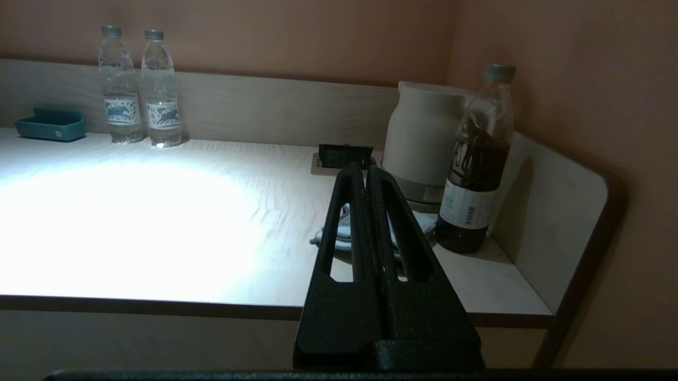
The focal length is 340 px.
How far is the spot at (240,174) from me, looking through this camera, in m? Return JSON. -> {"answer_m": 0.636}
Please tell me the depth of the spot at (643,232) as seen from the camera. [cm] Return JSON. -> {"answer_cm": 28.7}
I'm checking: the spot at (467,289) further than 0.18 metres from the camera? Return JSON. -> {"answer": true}
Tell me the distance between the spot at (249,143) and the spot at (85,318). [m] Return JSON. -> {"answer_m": 0.526}
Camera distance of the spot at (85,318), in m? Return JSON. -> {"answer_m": 0.337}
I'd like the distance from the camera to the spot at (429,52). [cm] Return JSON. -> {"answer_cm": 74.3}
